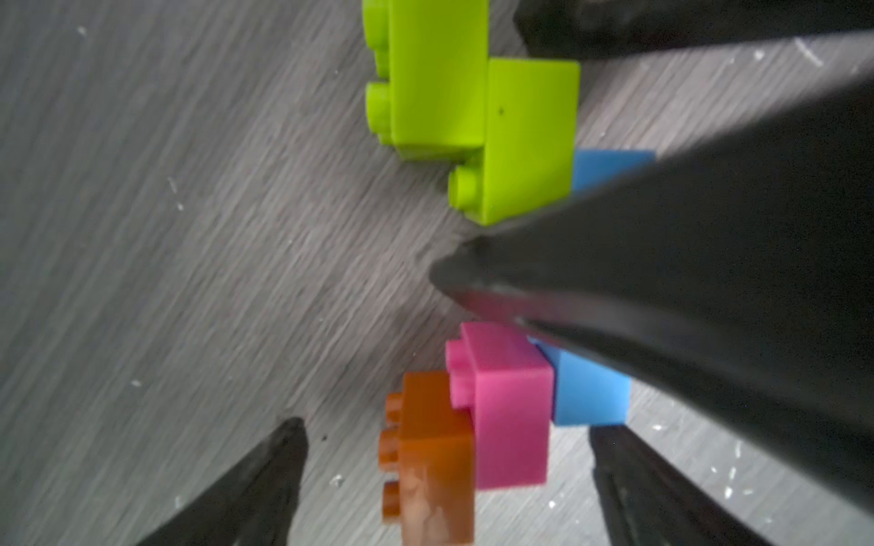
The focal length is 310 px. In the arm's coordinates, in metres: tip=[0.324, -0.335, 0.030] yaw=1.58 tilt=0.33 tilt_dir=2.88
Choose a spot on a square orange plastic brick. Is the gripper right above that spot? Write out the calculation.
Square orange plastic brick: at (434, 453)
Going straight down, the gripper lands at: (443, 437)
Offset right in the picture ~ -0.004 m
Offset up in the picture ~ 0.013 m (measured in the arm's xy plane; from this camera angle, the point appears below the landing spot)
Picture right, in the arm's axes = (cos(yaw), sin(yaw)) = (cos(1.58), sin(1.58)) = (-0.009, 1.000)
Picture up, in the arm's axes = (-sin(yaw), cos(yaw)) = (-1.000, -0.009)
Move = offset right * picture right + offset up * picture up = -0.004 * (-0.009, 1.000) + 0.013 * (-1.000, -0.009) = (-0.013, -0.004) m
Target = tip + move = (0.324, -0.335) + (-0.013, -0.004) = (0.311, -0.339) m
Length of the move = sqrt((-0.013)**2 + (-0.004)**2) = 0.014 m
Lined up (within 0.02 m)? 0.014 < 0.02, so yes
